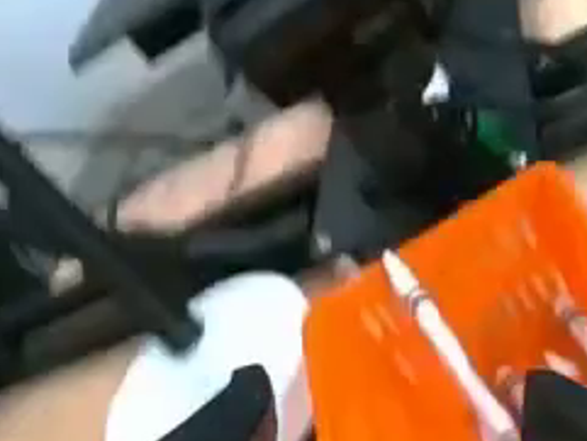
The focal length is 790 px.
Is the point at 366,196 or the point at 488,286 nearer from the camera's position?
the point at 488,286

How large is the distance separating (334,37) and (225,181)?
0.257m

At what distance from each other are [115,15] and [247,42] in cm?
59.8

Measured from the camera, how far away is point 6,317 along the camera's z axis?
582mm

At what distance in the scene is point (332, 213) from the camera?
16.09 inches

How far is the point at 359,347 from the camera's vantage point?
0.299 meters

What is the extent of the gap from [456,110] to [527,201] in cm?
9.7

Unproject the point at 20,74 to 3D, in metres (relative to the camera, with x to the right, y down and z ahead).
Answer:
(-0.995, -0.533, 2.985)

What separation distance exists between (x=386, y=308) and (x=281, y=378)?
66mm

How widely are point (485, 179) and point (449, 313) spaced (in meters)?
0.087

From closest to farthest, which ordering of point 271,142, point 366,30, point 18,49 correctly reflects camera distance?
point 366,30
point 271,142
point 18,49

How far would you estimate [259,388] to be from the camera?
95 millimetres

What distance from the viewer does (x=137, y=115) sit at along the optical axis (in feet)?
10.591

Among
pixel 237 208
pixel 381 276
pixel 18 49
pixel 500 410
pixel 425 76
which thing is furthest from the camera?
pixel 18 49

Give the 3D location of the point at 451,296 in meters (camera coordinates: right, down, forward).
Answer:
(0.061, 0.029, 0.300)

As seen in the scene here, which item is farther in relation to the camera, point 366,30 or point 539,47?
point 539,47

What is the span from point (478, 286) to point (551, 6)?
23.8 centimetres

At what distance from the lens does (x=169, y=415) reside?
0.373 metres

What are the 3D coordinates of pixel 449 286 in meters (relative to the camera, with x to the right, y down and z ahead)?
(0.060, 0.025, 0.298)

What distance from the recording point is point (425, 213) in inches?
14.56

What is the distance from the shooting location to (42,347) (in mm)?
545

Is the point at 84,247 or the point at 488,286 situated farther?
the point at 84,247

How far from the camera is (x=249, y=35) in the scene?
33.1 cm
